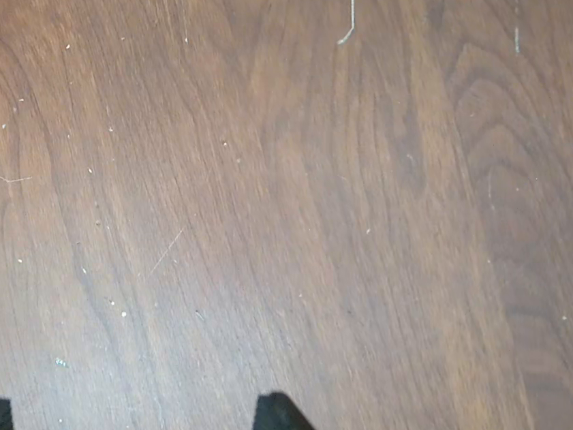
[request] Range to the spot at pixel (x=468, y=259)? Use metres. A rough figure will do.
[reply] around 0.24 metres
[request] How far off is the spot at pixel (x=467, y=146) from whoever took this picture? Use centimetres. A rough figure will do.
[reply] around 23 centimetres
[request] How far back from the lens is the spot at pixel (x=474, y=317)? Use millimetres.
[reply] around 247 millimetres
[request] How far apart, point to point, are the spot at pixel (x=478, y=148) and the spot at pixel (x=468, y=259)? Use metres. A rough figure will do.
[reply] around 0.05 metres
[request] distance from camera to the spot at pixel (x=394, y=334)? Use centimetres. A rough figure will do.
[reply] around 25 centimetres
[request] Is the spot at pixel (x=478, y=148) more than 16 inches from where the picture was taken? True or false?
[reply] false
